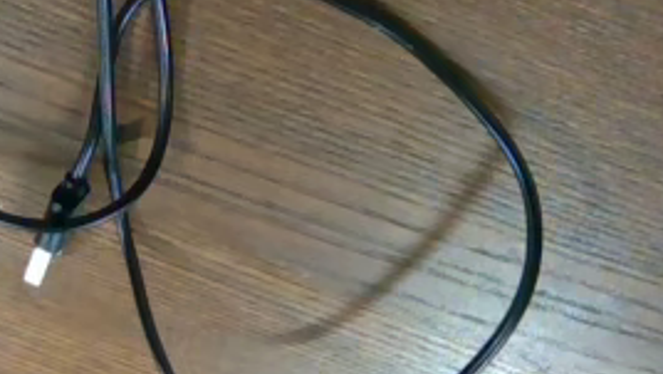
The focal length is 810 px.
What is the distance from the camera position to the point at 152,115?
199 millimetres

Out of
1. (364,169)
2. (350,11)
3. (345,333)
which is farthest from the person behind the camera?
(345,333)

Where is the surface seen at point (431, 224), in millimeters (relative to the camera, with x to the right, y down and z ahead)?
(25, 9, 216)

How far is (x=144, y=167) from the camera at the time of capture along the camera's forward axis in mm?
203

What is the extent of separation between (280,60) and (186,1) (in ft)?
0.087

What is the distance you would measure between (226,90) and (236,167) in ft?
0.070

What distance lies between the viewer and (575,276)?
0.225 meters

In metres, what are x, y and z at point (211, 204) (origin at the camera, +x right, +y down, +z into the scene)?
(-0.032, 0.005, 0.212)

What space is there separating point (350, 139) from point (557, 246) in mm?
62

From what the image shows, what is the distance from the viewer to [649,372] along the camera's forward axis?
0.241 meters

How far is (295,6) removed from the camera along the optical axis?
187mm

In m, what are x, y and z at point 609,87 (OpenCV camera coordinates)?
(0.064, -0.023, 0.199)

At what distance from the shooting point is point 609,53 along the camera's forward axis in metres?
0.195

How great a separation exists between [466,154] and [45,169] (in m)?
0.109

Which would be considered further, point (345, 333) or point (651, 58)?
point (345, 333)

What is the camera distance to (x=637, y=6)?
190 mm

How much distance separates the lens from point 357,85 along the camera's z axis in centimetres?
19.7

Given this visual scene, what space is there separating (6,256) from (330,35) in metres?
0.111

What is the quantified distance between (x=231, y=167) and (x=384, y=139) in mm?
39

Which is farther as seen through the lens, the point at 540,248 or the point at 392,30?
the point at 540,248

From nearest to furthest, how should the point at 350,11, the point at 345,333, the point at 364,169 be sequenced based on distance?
the point at 350,11 → the point at 364,169 → the point at 345,333

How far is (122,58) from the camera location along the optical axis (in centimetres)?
19.1

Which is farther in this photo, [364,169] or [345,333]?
[345,333]
